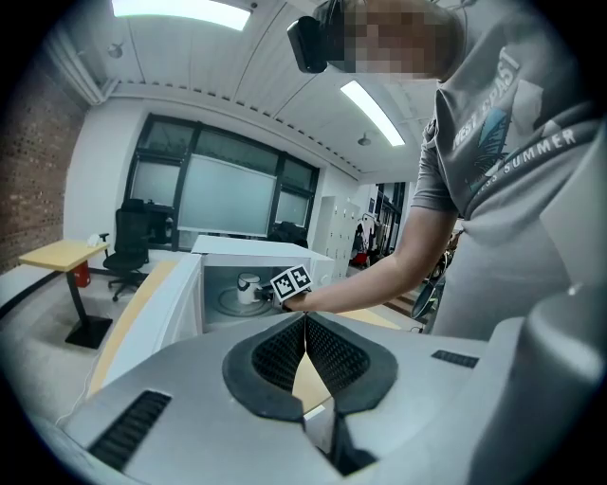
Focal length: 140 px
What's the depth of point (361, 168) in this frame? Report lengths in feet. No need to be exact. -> 11
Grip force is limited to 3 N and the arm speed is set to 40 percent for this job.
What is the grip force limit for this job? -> 3 N
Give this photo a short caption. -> A person reaches into an open appliance, seen from a gripper's camera.
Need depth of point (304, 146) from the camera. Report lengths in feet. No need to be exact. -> 8
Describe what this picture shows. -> In a fisheye view past a gripper's black jaws, a person in a grey T-shirt reaches toward a white cup inside an open white box-shaped appliance in an office-like room.
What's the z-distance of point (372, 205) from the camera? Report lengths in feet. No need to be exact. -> 13
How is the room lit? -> It is brightly lit by long light panels on the ceiling.
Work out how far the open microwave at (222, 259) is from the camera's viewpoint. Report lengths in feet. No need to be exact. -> 1
